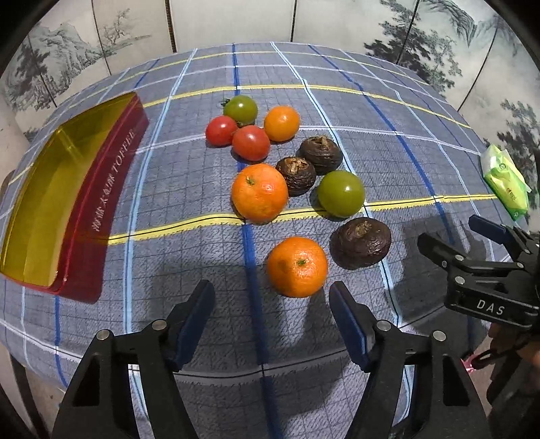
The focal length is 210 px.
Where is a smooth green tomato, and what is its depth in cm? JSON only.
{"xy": [341, 193], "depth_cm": 13.8}
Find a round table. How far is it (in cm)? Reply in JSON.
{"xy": [162, 188], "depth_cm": 16.7}
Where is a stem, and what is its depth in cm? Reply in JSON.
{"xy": [226, 103], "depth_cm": 18.3}
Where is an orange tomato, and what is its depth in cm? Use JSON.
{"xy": [281, 123], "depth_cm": 17.6}
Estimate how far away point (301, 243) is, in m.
0.124
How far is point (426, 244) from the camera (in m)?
0.126
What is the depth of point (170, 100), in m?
0.236
